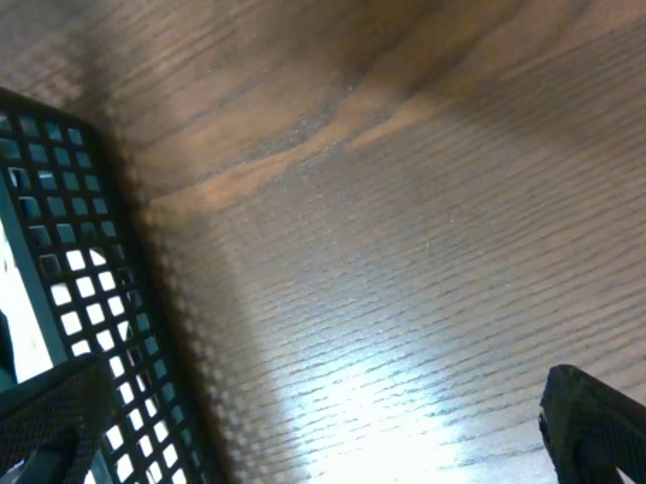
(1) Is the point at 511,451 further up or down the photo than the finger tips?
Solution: down
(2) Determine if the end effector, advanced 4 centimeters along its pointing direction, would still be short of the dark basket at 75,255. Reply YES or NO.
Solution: YES
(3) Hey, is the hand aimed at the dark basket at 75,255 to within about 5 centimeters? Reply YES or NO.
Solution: NO
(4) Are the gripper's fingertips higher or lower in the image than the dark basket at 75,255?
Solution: lower
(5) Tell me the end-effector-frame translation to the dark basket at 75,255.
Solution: 11.1 centimeters to the left, 2.4 centimeters down, 10.6 centimeters forward
